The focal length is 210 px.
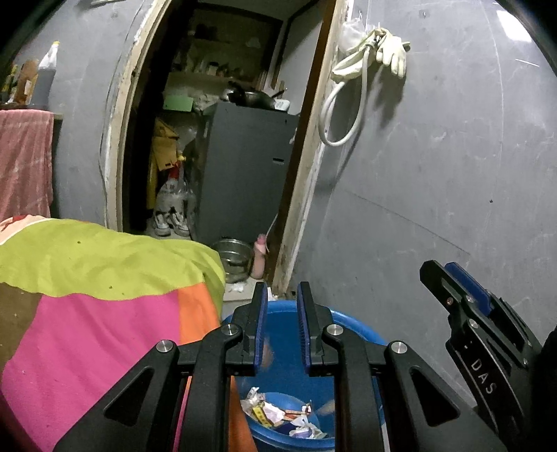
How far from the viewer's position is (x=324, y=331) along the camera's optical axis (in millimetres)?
76

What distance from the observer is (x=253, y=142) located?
1006 mm

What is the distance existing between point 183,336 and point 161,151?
5.085ft

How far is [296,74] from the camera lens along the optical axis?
1182 mm

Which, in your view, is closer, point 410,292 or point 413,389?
point 413,389

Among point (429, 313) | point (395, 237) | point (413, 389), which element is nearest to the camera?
point (413, 389)

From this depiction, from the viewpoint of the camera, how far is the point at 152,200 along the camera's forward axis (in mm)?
1369

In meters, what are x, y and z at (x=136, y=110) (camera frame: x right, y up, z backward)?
(-0.513, 0.444, -0.541)

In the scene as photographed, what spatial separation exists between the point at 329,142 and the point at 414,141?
28.6 centimetres

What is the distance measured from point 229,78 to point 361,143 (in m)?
1.519

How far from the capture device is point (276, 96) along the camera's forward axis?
107.0 centimetres

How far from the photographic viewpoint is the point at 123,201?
616mm

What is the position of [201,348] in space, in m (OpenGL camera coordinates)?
(-0.028, -0.041, -0.065)

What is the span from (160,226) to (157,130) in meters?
0.691

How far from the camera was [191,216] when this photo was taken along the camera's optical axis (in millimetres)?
1255

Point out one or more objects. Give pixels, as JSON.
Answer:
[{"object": "blue plastic bucket", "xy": [352, 325]}]

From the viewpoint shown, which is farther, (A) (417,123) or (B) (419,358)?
(A) (417,123)

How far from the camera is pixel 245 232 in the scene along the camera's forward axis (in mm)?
1191
